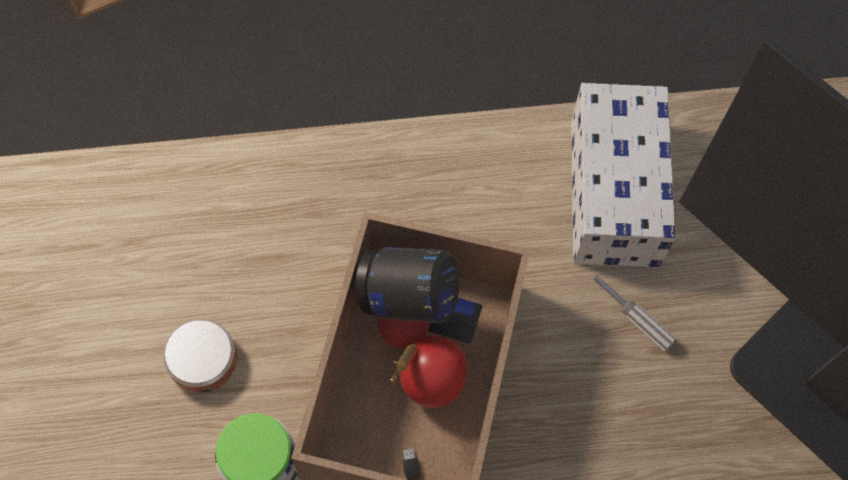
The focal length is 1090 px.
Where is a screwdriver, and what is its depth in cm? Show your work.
Pixel: (642, 319)
Edges: (595, 277), (673, 347)
Size in the image = √((673 − 595)² + (347 − 277)²) = 105 px
Real size ≈ 12.8 cm
Distance from the camera = focal length × real size ÷ size in the image = 1090 × 12.8 ÷ 105 = 132.9 cm
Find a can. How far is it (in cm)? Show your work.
Pixel: (200, 355)
Edges: (183, 323), (216, 388)
Size in the image = √((216 − 183)² + (388 − 323)²) = 73 px
Real size ≈ 8.9 cm
Distance from the camera = focal length × real size ÷ size in the image = 1090 × 8.9 ÷ 73 = 132.9 cm
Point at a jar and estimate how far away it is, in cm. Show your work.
Pixel: (255, 450)
Edges: (216, 446), (294, 446)
Size in the image = 294 − 216 = 78 px
Real size ≈ 8.4 cm
Distance from the camera = focal length × real size ÷ size in the image = 1090 × 8.4 ÷ 78 = 117.4 cm
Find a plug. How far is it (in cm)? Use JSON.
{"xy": [410, 464], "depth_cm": 127.5}
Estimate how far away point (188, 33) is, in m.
2.353
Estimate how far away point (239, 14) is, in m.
2.374
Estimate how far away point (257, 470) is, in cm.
116.4
